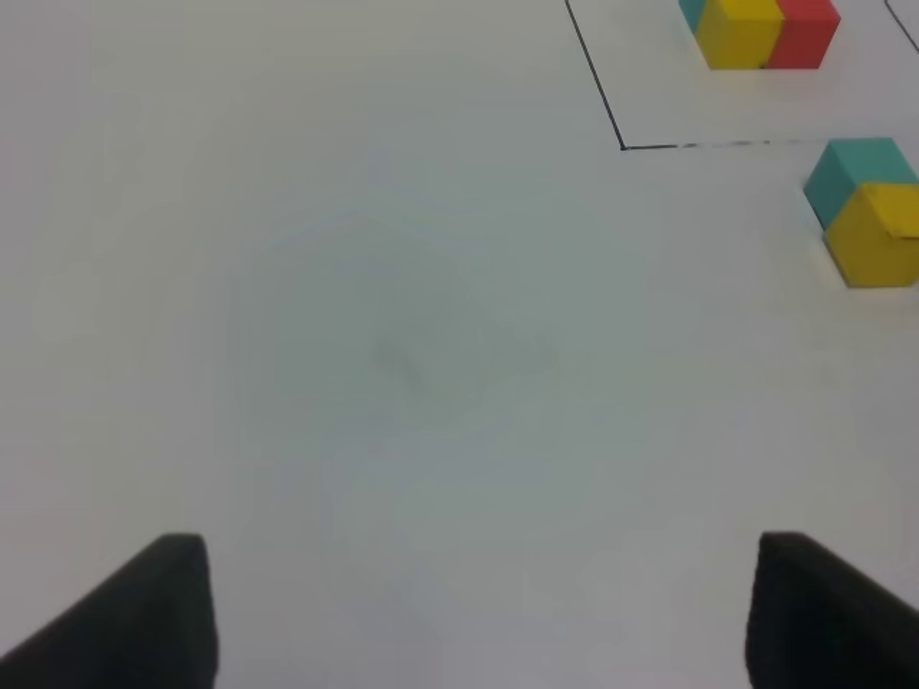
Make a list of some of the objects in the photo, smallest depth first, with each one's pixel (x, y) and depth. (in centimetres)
- yellow cube: [873, 241]; 44.6 cm
- teal cube: [843, 165]; 47.8 cm
- red cube: [810, 26]; 55.3 cm
- yellow cube: [730, 33]; 55.5 cm

